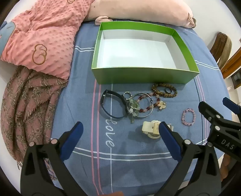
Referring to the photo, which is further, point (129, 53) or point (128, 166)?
point (129, 53)

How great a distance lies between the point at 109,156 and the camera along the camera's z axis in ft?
0.597

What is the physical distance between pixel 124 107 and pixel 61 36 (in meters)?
0.302

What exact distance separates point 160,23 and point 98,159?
0.654 meters

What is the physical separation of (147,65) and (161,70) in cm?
8.8

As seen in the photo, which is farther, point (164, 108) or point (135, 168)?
point (164, 108)

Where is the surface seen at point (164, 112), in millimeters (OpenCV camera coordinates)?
(114, 42, 217)

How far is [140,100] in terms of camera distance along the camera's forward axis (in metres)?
0.227

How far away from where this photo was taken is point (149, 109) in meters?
0.218

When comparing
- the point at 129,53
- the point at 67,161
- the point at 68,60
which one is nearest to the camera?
the point at 67,161

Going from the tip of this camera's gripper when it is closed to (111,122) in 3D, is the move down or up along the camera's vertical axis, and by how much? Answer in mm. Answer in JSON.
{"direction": "down", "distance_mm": 26}

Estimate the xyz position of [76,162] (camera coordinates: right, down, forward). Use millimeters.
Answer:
(-111, 165, 171)

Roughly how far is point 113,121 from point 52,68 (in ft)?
0.676

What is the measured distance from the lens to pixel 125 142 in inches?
7.63

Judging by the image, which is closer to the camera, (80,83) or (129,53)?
(80,83)

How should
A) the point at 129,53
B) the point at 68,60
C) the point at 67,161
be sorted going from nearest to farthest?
the point at 67,161 < the point at 68,60 < the point at 129,53

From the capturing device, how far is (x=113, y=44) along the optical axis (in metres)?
0.286

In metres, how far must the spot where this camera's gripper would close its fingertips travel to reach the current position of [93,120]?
0.103

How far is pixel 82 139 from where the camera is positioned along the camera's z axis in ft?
0.634

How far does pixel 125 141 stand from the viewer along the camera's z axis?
19.5 centimetres

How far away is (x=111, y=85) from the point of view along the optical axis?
0.782 ft

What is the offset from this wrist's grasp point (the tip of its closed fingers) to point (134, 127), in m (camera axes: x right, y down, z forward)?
(0.034, 0.036, 0.076)

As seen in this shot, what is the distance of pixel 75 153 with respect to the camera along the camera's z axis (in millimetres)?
180

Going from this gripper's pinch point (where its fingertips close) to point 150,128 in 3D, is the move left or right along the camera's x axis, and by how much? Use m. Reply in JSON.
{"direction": "right", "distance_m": 0.055}

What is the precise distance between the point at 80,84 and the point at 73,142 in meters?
0.189

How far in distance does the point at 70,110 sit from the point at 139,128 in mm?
180

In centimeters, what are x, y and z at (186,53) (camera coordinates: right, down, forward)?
(21.1, -13.6, 21.7)
